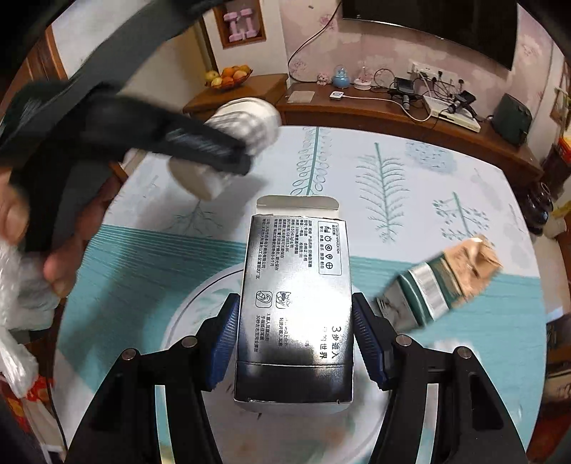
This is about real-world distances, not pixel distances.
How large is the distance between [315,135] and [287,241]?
22.3cm

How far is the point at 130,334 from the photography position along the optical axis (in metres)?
0.17

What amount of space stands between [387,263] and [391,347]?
0.379ft

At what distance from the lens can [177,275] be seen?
203 mm

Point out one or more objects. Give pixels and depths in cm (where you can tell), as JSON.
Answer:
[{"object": "clear plastic bag", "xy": [14, 321]}, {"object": "silver-black carton box", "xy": [296, 303], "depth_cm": 12.2}]

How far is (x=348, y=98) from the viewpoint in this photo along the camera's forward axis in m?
0.97

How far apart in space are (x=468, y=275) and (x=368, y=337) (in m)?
0.10

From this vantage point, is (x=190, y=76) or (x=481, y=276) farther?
(x=190, y=76)

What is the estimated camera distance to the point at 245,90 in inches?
34.99

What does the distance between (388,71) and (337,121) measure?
52.9 centimetres

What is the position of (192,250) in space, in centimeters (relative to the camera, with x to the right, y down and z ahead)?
(-10.9, 0.8, 21.6)

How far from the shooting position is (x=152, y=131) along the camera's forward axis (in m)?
0.07

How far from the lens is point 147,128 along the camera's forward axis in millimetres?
71

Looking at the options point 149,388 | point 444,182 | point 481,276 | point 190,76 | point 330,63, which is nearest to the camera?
point 149,388

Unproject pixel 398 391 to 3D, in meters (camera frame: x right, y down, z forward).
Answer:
(0.036, 0.052, 0.058)

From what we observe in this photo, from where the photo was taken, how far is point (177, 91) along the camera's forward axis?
1661mm

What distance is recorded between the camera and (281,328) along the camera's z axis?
115mm
